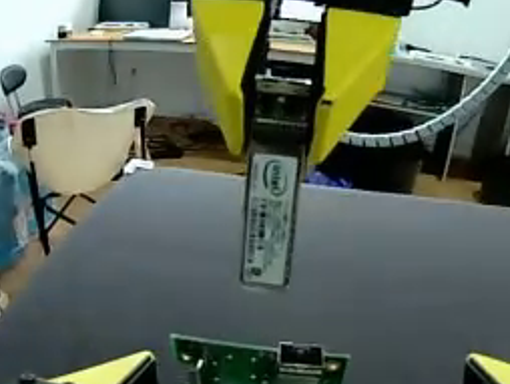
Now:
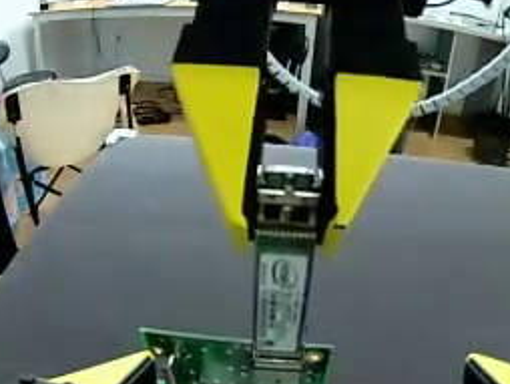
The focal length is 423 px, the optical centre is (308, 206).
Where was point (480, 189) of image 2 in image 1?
[485, 224]
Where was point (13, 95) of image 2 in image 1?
[29, 120]
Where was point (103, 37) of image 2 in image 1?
[119, 69]
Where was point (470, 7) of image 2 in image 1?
[480, 50]
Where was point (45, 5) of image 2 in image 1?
[62, 33]
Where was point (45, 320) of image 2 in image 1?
[60, 337]
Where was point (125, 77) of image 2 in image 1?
[141, 110]
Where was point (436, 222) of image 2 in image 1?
[444, 259]
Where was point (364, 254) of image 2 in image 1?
[373, 288]
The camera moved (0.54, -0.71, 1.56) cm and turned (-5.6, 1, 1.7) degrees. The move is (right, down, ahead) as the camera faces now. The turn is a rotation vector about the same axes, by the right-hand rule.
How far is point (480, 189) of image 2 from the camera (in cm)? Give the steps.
In image 1: (485, 224)
Lens distortion: too large to triangulate
Estimated depth ≈ 53.6 cm
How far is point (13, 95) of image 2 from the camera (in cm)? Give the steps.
In image 1: (29, 120)
Lens distortion: too large to triangulate
Estimated depth ≈ 99.2 cm
